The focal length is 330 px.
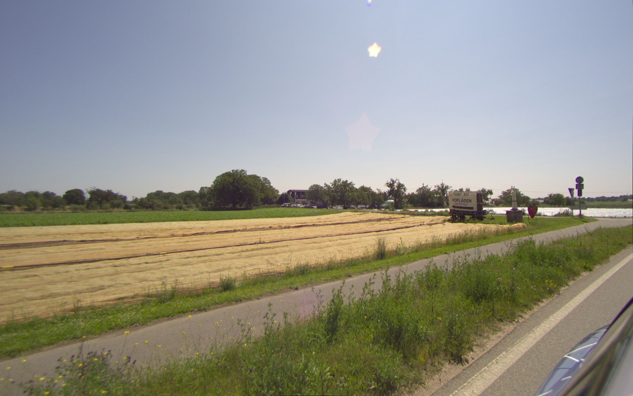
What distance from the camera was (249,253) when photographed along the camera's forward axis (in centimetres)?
1510

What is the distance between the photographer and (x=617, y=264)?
730 cm

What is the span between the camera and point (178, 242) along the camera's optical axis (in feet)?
69.9

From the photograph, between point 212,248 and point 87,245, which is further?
point 87,245

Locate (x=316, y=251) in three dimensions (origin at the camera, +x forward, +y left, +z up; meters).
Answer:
(15.05, -0.18, -2.54)

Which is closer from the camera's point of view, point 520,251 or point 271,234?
point 520,251

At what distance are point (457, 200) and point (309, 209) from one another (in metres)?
46.3

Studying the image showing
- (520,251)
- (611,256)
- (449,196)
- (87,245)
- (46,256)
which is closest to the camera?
(520,251)

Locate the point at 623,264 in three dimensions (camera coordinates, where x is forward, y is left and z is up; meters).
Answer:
(7.34, -6.99, -1.52)

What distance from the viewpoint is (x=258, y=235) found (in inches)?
988

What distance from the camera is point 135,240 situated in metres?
22.4

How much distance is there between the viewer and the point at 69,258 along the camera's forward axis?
48.3 ft

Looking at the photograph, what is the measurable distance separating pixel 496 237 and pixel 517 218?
15.3 meters

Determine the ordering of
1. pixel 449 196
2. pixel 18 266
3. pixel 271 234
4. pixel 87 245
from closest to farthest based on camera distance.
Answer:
pixel 18 266 → pixel 87 245 → pixel 271 234 → pixel 449 196

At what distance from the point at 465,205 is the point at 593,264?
29253 mm

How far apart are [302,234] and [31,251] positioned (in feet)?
52.0

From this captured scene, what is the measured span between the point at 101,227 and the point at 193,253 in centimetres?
3115

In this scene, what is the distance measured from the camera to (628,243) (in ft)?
33.7

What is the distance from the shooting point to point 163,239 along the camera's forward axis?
22.9 m

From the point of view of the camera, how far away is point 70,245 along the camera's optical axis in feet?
70.4

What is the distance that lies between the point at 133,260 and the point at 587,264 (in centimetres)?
1524

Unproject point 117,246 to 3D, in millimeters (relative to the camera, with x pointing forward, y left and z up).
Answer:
(19667, 11720, -2988)

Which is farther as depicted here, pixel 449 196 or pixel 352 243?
pixel 449 196
